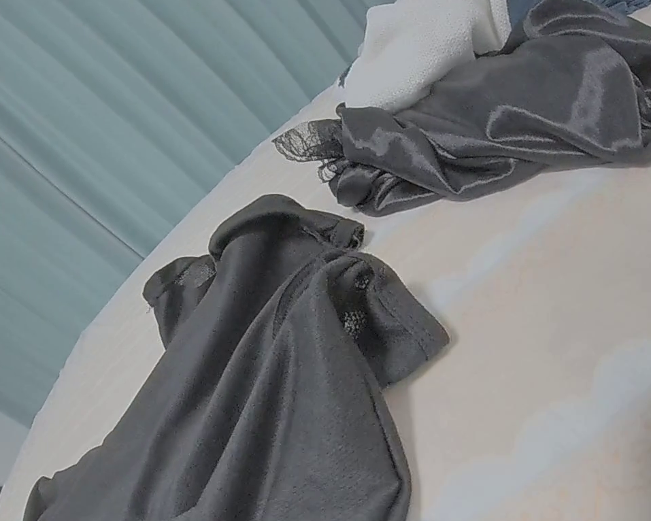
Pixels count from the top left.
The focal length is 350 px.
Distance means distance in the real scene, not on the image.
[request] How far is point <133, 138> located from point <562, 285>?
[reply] About 157.7 centimetres.
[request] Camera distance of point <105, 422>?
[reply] Looks like 30.2 centimetres.
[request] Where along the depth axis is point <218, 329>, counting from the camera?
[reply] That's 20.2 centimetres.
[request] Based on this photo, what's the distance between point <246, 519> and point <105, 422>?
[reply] Around 28.2 centimetres.
